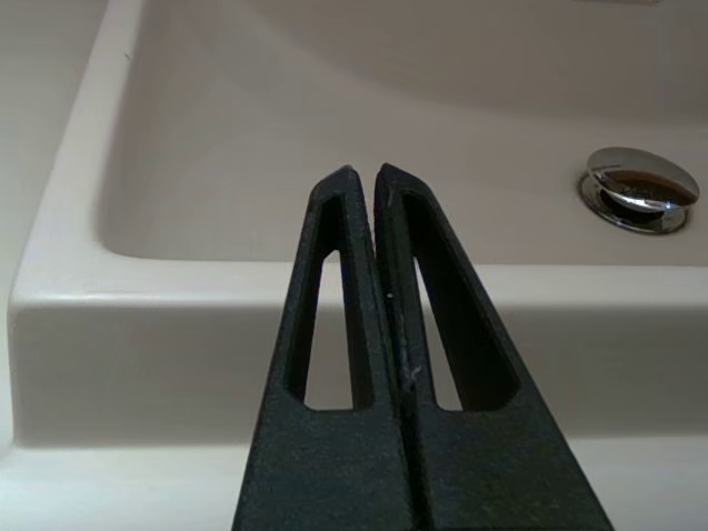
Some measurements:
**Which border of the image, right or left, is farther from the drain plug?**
left

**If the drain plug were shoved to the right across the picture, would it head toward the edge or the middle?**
the edge

